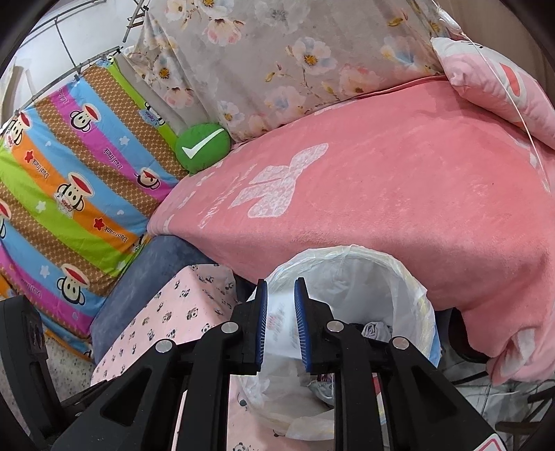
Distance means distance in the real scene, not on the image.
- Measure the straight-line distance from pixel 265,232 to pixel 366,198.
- 193 mm
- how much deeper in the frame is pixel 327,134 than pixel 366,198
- 255 mm
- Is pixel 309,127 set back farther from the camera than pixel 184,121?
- no
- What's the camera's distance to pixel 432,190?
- 245 mm
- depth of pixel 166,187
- 1151 mm
